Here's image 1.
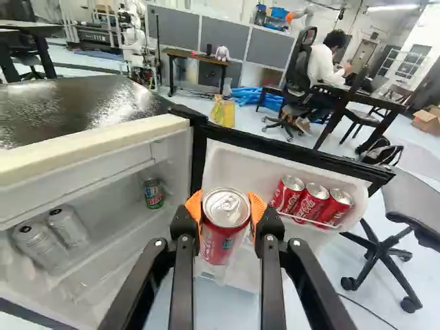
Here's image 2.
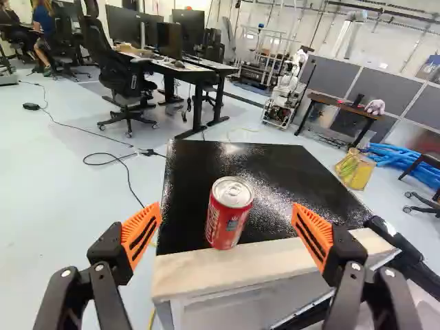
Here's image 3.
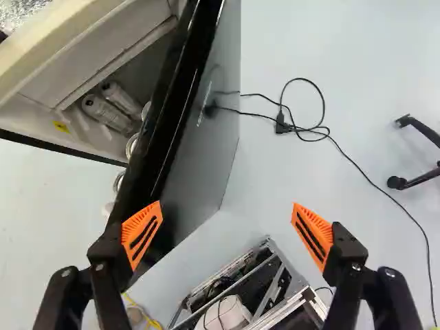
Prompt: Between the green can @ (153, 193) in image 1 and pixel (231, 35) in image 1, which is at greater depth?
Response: Pixel (231, 35) in image 1 is more distant.

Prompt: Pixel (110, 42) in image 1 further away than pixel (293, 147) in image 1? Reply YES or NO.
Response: YES

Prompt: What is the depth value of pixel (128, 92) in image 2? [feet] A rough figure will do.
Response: 5 feet from the camera.

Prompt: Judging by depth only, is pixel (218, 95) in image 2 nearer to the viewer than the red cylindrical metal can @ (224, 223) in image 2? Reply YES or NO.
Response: NO

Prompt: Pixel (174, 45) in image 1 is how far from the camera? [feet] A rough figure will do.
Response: The camera is 10 feet from pixel (174, 45) in image 1.

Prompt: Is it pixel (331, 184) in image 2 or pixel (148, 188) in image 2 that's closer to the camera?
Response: I'd say pixel (331, 184) in image 2.

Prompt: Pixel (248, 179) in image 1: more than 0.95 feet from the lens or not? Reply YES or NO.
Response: YES

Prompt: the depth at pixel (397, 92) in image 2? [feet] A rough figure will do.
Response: Looks like 8 feet.

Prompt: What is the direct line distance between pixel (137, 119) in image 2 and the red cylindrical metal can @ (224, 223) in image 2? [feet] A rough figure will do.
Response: The distance is about 8 feet.

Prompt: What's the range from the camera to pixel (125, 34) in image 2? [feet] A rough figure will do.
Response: Approximately 6 feet.

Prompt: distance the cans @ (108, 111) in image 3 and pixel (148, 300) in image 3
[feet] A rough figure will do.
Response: Around 3 feet.

